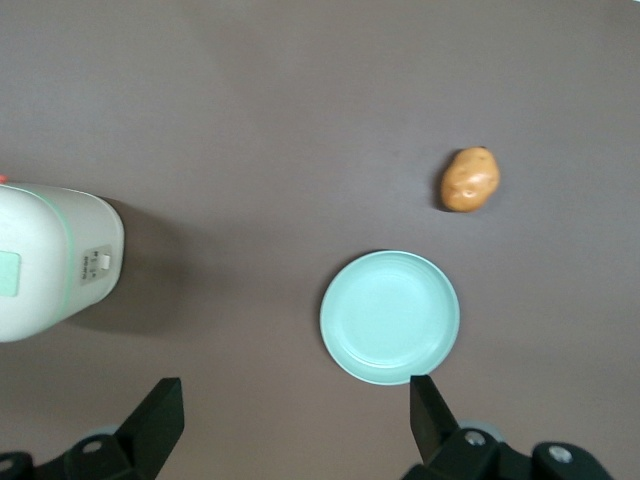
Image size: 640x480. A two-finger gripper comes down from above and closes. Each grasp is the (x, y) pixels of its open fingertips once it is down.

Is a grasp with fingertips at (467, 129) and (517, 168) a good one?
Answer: No

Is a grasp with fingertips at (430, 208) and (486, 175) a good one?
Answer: No

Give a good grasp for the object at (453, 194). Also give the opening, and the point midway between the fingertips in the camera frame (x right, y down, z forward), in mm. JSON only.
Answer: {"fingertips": [[442, 163], [491, 199]], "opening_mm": 86, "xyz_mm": [197, -82, 532]}

